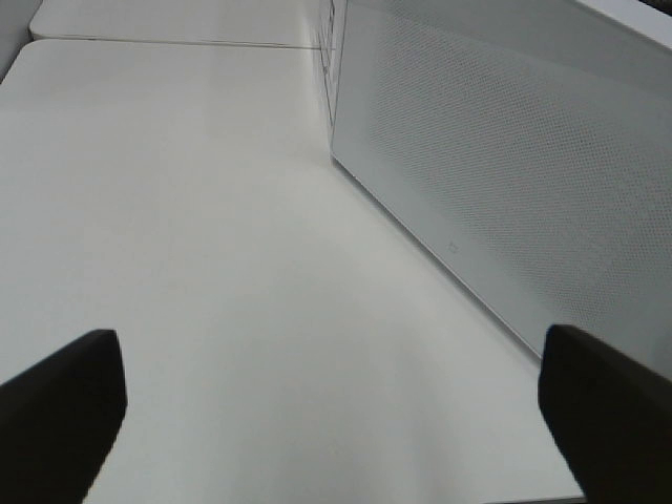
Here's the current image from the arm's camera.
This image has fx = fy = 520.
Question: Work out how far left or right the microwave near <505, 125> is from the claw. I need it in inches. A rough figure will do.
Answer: right: 4

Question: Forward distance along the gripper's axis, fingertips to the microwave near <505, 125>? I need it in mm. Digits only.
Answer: 216

